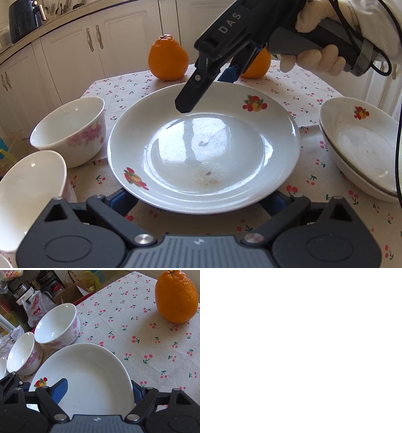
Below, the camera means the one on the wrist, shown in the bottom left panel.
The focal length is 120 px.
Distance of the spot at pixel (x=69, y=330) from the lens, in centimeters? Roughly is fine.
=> 22 centimeters
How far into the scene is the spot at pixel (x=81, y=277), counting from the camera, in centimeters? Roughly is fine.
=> 110 centimeters
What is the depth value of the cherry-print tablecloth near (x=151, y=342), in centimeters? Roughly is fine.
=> 19 centimeters
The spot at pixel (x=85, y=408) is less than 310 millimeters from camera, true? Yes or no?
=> yes
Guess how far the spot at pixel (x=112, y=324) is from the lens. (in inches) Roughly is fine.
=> 10 inches
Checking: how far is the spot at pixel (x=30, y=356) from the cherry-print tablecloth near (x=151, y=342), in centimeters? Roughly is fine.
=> 23 centimeters
